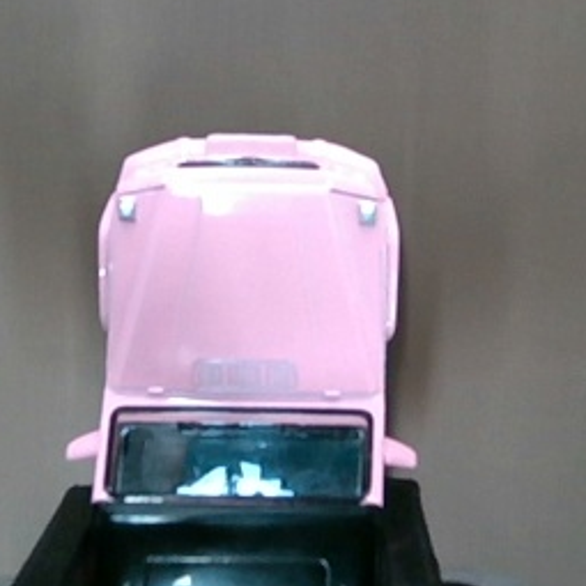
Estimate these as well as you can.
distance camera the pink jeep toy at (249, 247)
14.5 centimetres.
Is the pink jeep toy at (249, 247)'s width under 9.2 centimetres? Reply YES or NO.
YES.
